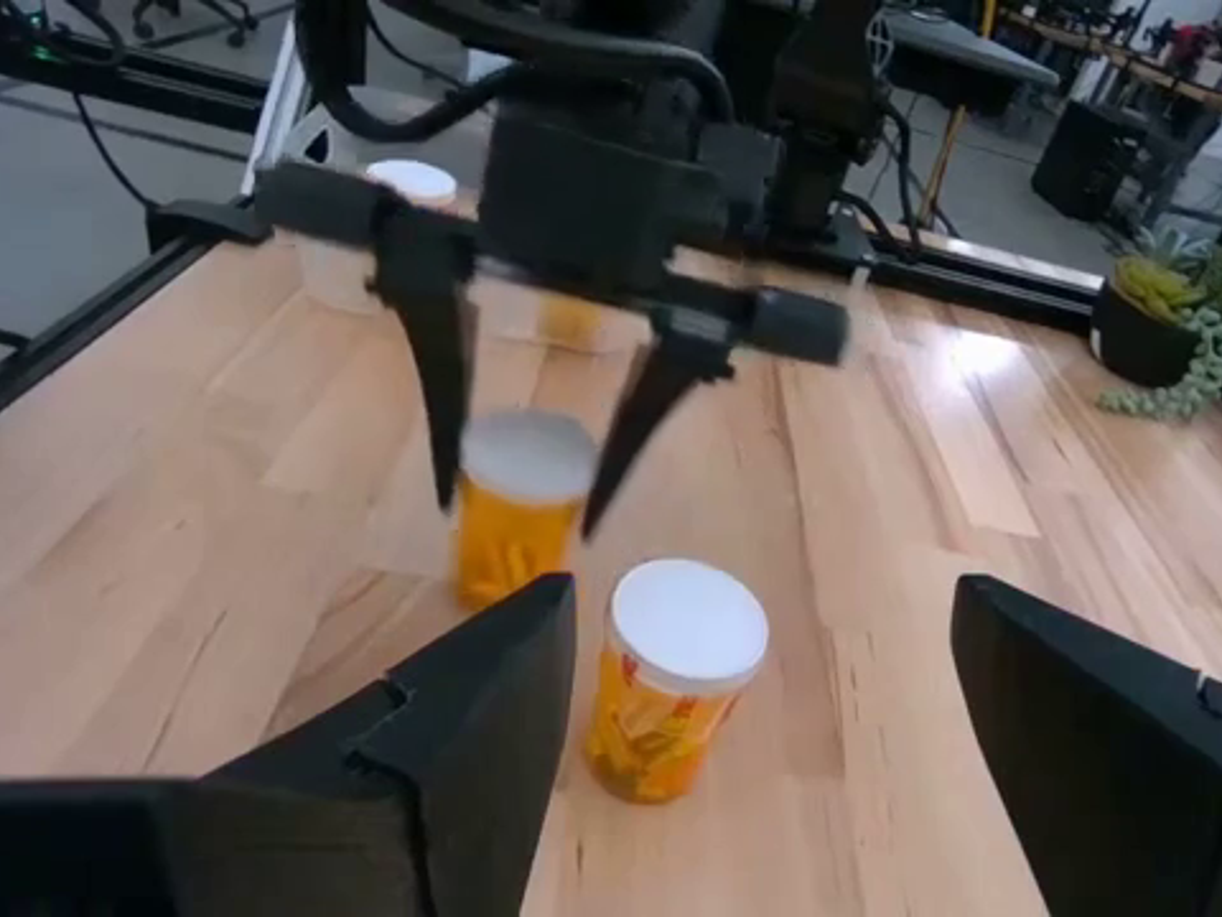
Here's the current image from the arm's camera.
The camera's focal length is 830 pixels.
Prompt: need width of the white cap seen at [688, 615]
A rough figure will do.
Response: Approximately 4 centimeters

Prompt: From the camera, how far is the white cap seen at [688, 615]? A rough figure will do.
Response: Approximately 23 centimeters

